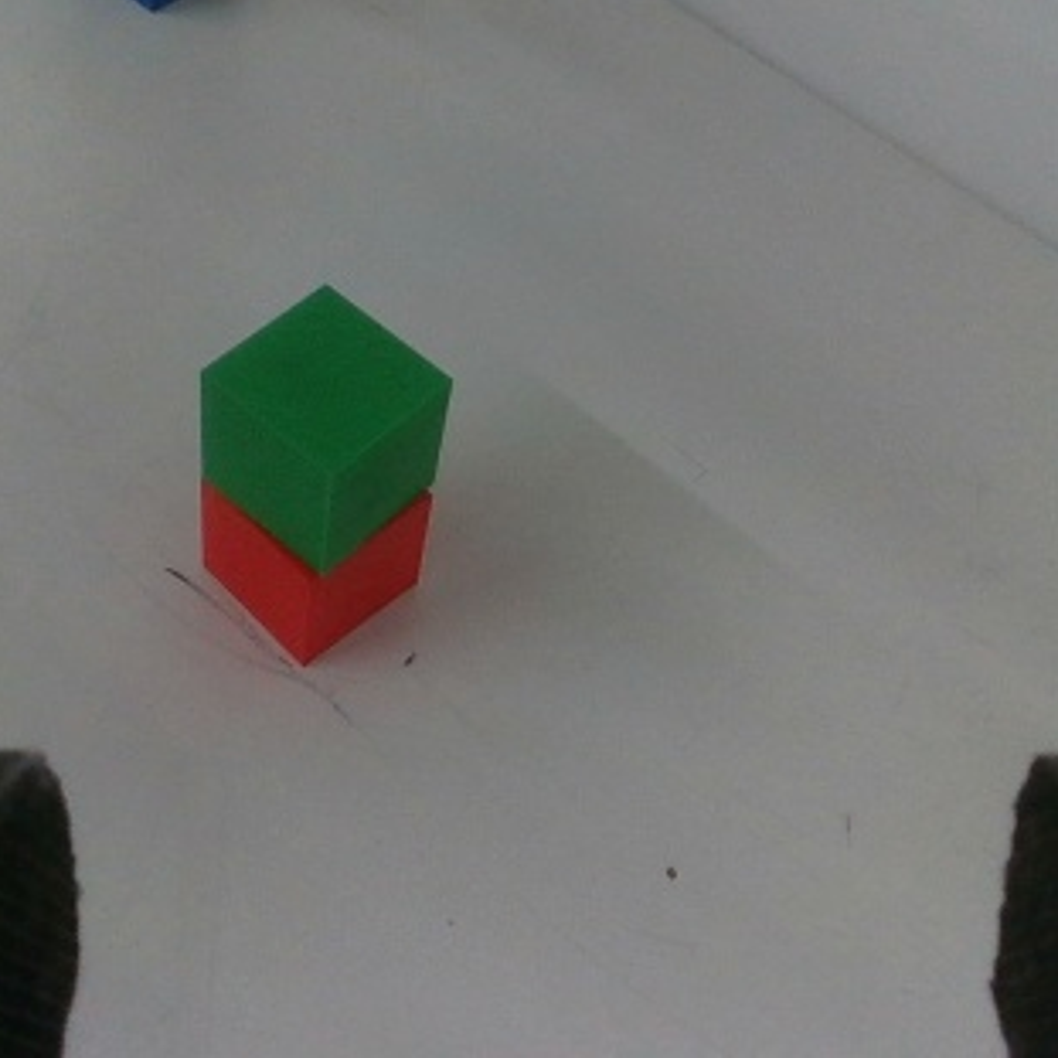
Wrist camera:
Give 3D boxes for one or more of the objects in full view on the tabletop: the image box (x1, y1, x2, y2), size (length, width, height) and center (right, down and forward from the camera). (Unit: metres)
red cube: [201, 480, 432, 667], [0.068, 0.037, 0.045], [-0.068, 0.018, 0.471] m

